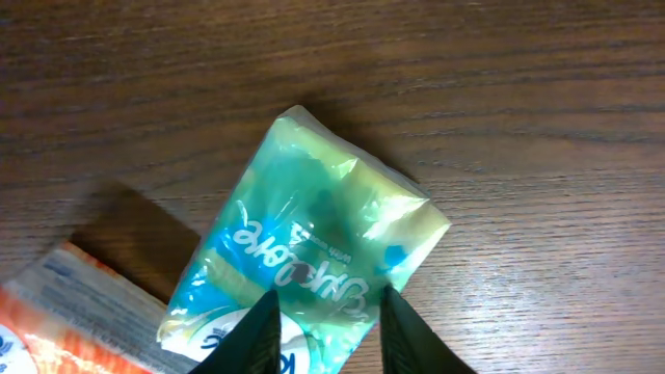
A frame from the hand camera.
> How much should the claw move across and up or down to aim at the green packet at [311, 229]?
Left by 0.4cm and up by 2.7cm.
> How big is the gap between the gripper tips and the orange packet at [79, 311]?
6.8cm.
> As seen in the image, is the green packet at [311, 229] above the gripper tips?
Yes.
